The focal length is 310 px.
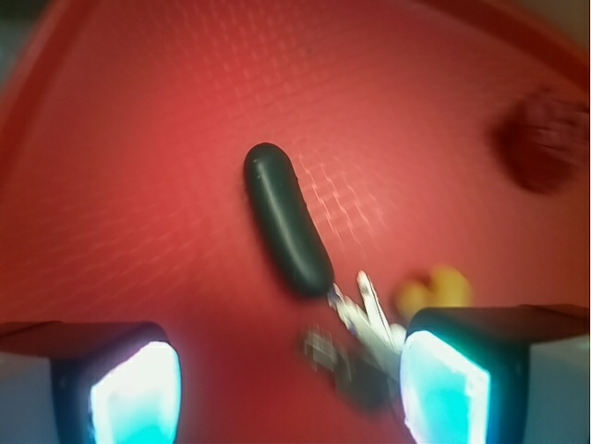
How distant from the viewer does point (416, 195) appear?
0.161 m

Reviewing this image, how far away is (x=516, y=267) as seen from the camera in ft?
0.532

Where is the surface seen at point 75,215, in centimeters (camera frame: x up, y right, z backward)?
(0.6, -10.1, -14.5)

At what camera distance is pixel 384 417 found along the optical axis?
0.149 metres

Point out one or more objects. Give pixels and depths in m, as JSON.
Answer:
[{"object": "pickle", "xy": [286, 220], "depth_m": 0.136}, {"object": "keys", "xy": [368, 377], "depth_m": 0.149}]

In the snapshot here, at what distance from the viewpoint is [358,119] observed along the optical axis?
16.1 cm

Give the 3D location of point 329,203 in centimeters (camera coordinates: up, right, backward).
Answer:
(1.2, 2.5, -15.6)

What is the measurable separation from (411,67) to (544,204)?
112 millimetres

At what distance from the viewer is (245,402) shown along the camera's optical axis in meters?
0.145

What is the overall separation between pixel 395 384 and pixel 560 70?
0.218 meters

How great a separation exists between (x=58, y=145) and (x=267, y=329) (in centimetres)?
13.9

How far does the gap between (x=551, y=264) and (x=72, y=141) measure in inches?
10.67

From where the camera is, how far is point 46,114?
0.479 ft

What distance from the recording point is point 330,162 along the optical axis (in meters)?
0.158

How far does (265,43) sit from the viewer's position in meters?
0.160
